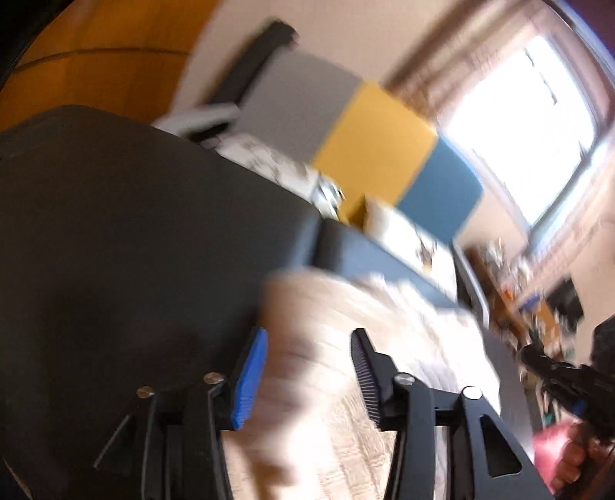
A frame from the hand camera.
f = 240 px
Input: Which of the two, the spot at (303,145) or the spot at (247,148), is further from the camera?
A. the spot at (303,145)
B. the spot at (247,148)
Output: A
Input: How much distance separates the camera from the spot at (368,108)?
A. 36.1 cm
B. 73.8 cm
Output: B
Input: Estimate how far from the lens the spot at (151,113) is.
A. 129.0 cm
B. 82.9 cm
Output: B
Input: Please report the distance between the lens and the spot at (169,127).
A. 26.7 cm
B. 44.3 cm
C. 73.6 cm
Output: B
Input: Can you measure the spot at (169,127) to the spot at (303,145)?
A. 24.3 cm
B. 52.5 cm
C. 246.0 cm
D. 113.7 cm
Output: B
